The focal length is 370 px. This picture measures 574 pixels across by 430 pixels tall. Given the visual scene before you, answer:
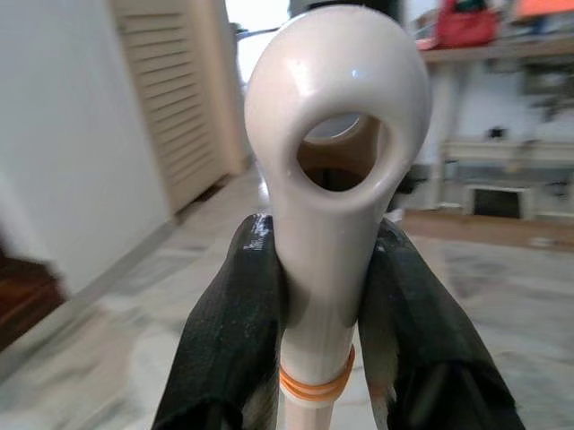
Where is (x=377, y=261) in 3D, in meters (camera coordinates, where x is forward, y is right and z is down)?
(0.076, 0.018, 0.010)

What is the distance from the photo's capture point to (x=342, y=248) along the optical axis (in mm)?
68

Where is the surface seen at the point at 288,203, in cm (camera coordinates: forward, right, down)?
(6.6, 0.0, -0.2)

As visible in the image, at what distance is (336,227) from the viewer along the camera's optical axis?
6.5 cm

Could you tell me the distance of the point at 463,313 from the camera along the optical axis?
71mm

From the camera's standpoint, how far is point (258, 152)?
0.065m

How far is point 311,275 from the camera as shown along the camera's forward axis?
74 millimetres

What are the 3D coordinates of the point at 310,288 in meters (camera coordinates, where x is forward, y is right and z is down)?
(0.077, 0.005, 0.016)

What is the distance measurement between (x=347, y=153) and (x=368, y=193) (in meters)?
0.010

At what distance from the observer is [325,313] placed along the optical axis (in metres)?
0.083

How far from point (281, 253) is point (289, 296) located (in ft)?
0.038

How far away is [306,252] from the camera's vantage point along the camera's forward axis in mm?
71

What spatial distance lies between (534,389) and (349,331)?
100.6 centimetres

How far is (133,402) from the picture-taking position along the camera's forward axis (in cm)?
89.3

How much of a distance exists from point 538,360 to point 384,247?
41.81 inches

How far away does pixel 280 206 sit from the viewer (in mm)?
68
